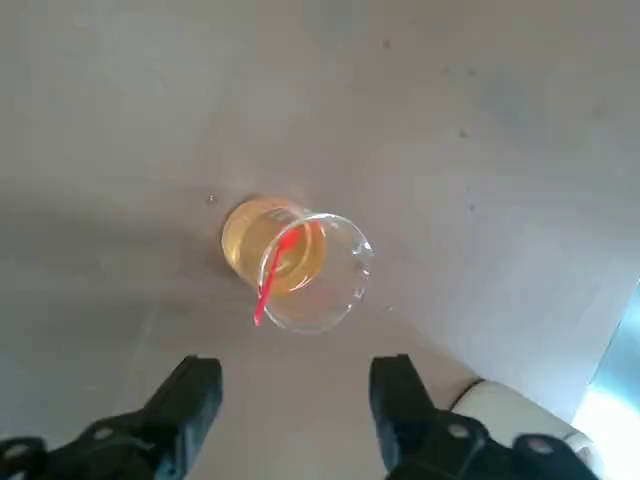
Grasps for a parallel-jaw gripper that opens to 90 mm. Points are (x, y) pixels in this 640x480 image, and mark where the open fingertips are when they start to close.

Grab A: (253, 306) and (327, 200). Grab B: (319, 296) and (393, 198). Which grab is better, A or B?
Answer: A

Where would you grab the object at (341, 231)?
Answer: [[238, 287], [306, 194]]

